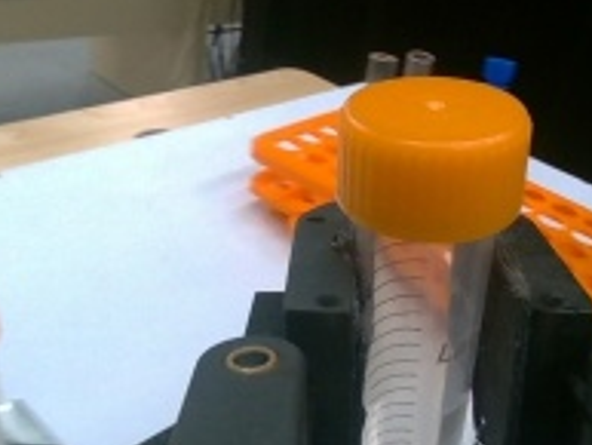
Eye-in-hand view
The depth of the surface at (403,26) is 1.379 m.
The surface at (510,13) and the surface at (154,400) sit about 1.111 m from each other.
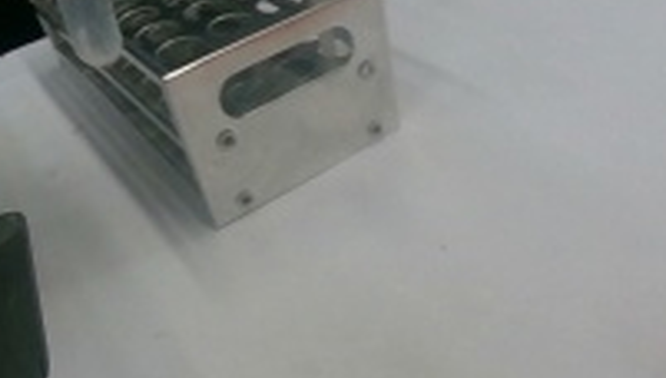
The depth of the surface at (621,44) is 0.367 m.
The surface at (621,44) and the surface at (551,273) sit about 0.165 m from each other.
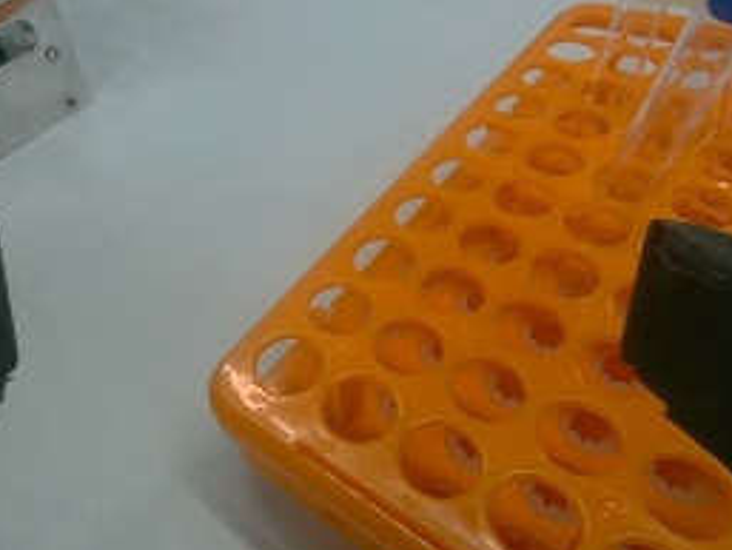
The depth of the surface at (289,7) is 0.407 m.
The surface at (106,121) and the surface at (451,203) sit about 0.226 m from each other.
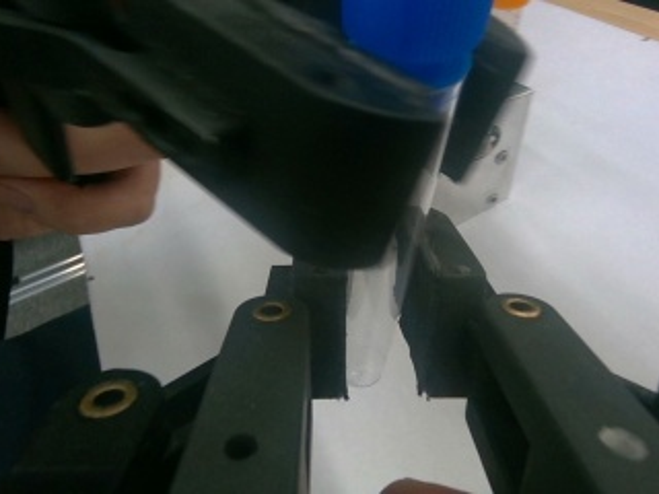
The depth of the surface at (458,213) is 0.257 m.
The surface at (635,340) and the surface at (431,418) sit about 0.103 m from each other.
